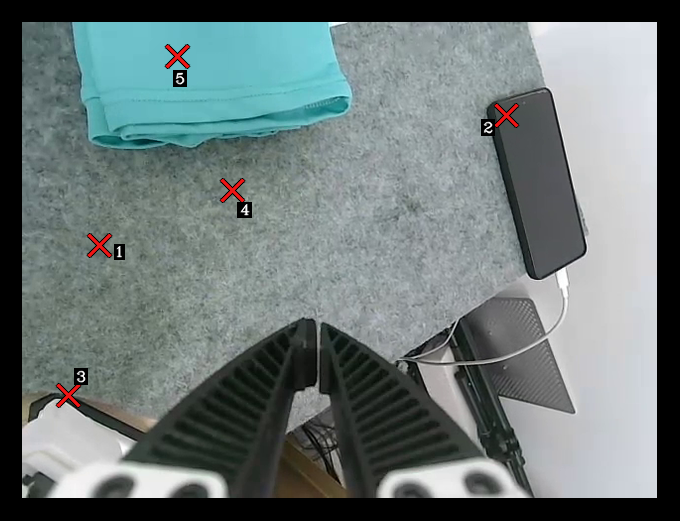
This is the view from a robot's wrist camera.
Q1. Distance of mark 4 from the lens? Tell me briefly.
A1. About 27.9 cm.

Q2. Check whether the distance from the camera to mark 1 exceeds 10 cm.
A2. Yes.

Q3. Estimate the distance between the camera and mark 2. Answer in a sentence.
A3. I'd estimate 39.2 cm.

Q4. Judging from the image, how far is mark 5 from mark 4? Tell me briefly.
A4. Best guess: 7.9 cm.

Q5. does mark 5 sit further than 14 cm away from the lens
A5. Yes.

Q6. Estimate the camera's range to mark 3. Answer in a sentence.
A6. Mark 3 sits about 23.5 cm away.

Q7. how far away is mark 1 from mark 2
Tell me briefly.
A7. Estimated: 33.2 cm.

